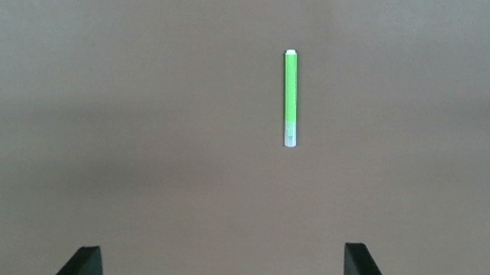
To grab the green pen at column 291, row 55, do I steer left or right? Tell me briefly. Answer: The answer is right.
Looking at the wrist camera feed, what's the up/down separation between the green pen at column 291, row 55 and the gripper's pointing line? (Unit: cm) Tell me briefly. Answer: Move 8.4 cm up.
Is the green pen at column 291, row 55 beyond where the jaws end up after a 20 cm advance along their pointing direction? Answer: yes
